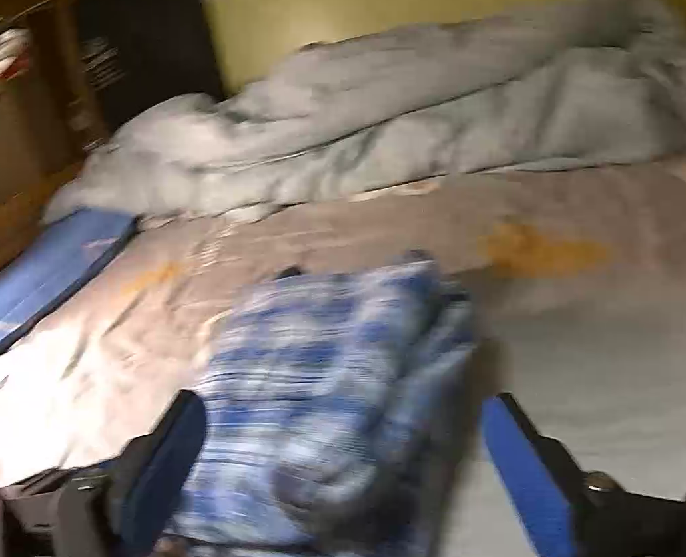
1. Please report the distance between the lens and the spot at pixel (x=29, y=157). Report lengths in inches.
40 inches
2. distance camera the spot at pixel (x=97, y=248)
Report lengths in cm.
83 centimetres
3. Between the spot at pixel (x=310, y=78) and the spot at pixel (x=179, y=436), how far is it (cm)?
72 centimetres
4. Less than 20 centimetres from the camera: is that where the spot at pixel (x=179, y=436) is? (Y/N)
Y
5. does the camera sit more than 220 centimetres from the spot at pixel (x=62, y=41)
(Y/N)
N
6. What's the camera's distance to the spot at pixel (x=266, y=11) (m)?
0.91 metres
